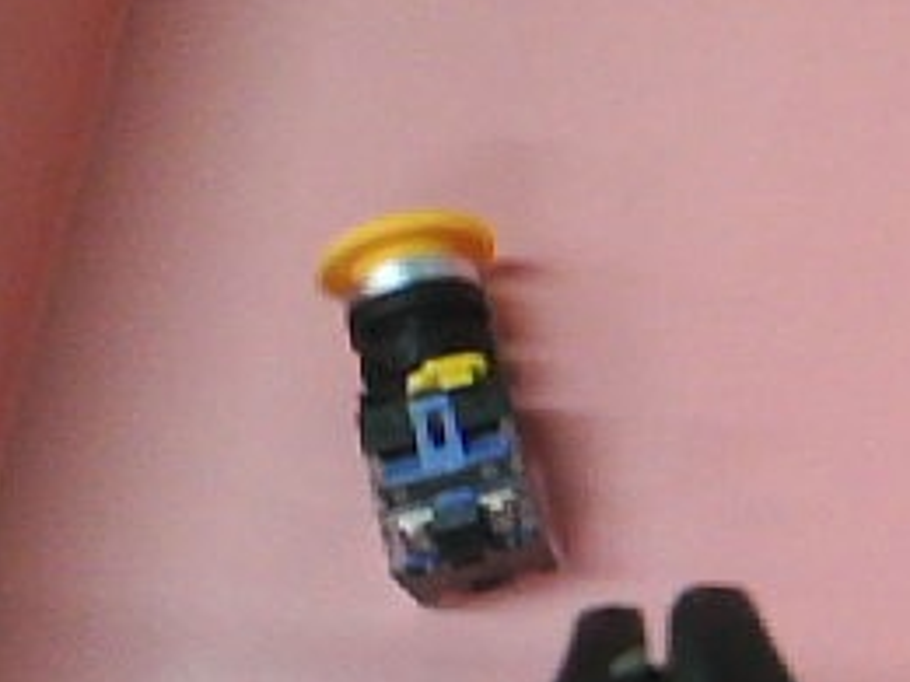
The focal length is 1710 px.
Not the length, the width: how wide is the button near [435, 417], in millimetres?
31 mm
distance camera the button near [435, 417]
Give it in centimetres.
33.3 cm
